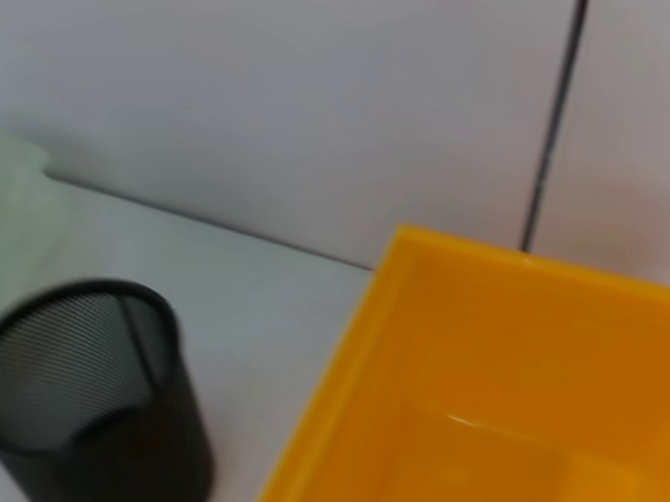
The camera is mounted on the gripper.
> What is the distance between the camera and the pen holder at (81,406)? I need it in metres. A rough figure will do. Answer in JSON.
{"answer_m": 0.34}
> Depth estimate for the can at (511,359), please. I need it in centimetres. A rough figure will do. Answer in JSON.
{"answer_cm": 31}
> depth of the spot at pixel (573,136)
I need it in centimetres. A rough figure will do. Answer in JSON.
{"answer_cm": 32}
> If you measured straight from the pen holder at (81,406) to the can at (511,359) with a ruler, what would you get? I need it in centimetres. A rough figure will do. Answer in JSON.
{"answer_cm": 20}
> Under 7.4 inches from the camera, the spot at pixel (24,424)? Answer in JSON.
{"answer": false}
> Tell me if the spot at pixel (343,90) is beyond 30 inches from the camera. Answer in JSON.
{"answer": false}
